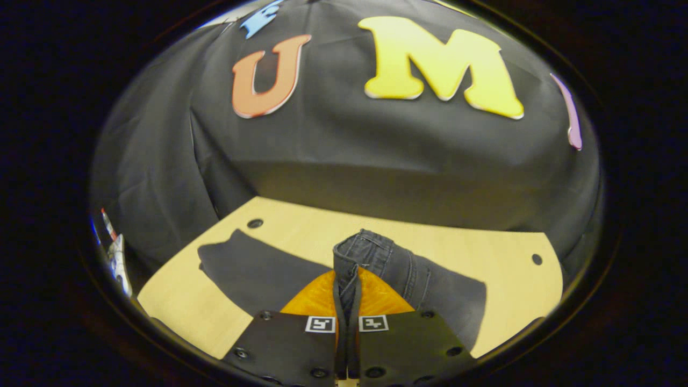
point x=306, y=268 z distance from camera: 300 mm
distant one of point x=338, y=206, point x=478, y=171: point x=338, y=206
point x=353, y=143 distance to camera: 375 mm
point x=411, y=171 z distance from camera: 364 mm
